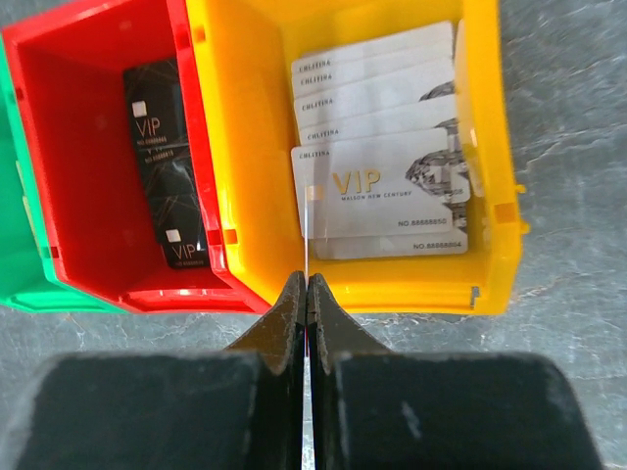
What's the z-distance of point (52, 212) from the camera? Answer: The camera is 21.5 centimeters from point (52, 212).
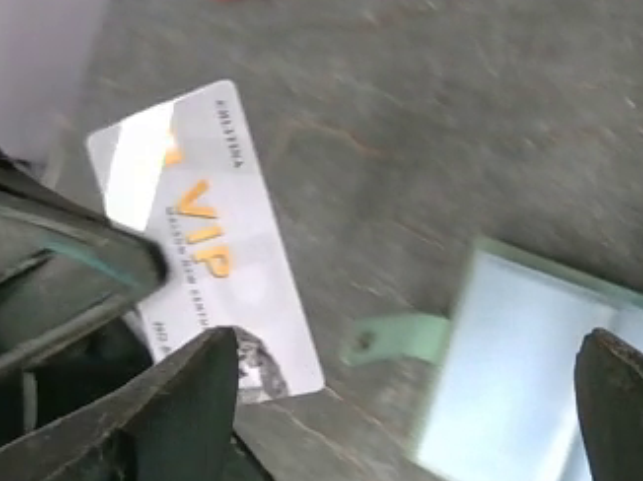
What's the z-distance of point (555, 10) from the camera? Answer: The camera is 32.1 centimeters from point (555, 10).
